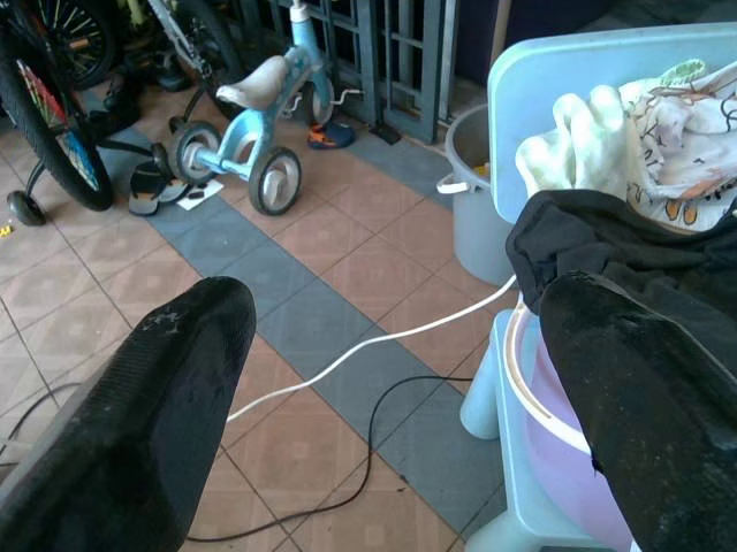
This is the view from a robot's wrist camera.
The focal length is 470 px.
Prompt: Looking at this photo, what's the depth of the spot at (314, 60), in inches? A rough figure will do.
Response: 50 in

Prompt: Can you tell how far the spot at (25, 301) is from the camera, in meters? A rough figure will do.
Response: 1.07 m

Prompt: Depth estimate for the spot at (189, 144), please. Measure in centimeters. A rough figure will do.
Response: 123 cm

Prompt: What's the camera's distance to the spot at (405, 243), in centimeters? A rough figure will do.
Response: 113 cm

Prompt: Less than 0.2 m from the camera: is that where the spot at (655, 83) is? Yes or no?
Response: No

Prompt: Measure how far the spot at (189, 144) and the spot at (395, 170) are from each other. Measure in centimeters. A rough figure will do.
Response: 56 cm

